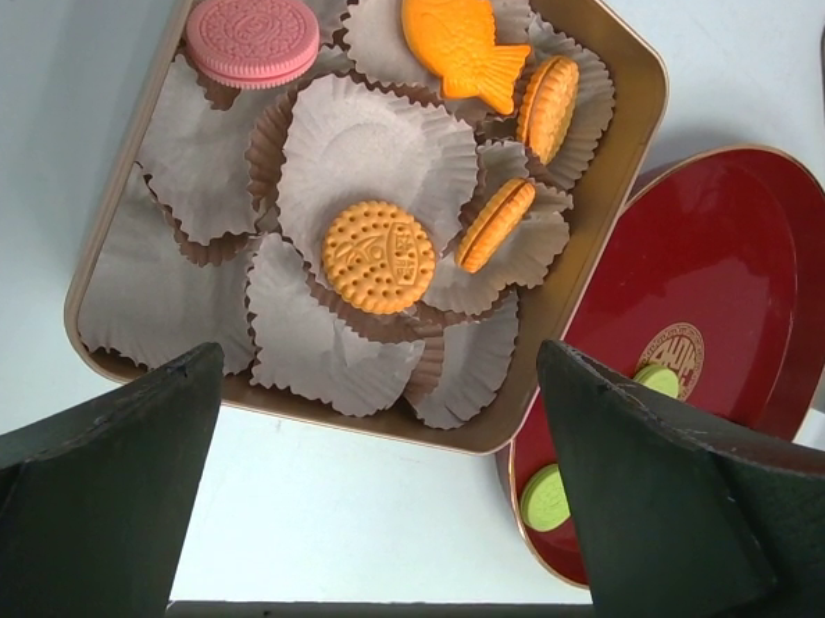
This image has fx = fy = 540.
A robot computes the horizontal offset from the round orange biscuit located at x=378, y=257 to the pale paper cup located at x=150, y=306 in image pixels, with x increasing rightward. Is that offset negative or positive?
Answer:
Negative
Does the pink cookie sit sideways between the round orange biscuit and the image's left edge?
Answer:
Yes
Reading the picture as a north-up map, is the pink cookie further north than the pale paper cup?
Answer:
Yes
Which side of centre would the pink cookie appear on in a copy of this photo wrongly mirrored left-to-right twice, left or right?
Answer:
Left
